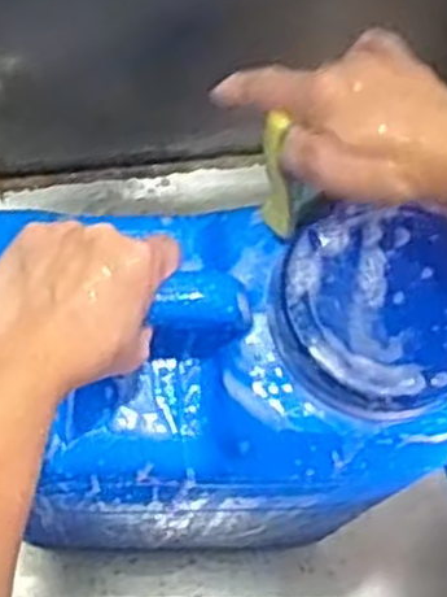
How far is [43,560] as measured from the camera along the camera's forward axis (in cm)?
88.1

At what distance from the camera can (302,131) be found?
0.51 meters

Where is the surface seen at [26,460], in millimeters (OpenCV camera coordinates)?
(-87, 71, 420)

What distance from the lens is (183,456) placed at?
0.56 m

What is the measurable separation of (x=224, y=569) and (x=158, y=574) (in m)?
0.06

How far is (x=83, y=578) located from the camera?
2.904ft

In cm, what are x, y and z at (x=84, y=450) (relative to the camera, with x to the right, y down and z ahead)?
(-8.0, 8.8, 55.5)

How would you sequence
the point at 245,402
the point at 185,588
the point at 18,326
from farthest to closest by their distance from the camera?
the point at 185,588, the point at 245,402, the point at 18,326

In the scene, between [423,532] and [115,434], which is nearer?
[115,434]

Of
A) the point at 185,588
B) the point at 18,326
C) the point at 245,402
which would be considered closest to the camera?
the point at 18,326

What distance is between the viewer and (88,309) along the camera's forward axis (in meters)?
0.47

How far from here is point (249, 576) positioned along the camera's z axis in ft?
2.95

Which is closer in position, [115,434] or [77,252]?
[77,252]

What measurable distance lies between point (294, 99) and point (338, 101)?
30 millimetres

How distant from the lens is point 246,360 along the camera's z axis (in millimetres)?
546

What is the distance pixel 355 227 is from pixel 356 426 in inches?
4.23

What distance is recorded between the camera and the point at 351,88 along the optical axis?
0.50 m

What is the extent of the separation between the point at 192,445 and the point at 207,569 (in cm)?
37.7

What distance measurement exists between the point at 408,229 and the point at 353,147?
0.255 feet

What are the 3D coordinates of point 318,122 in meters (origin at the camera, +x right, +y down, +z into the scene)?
(0.046, -0.086, 0.510)

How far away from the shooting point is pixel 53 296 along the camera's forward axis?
473 millimetres

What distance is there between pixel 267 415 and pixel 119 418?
0.09 meters

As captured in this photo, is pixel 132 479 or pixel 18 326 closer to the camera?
pixel 18 326
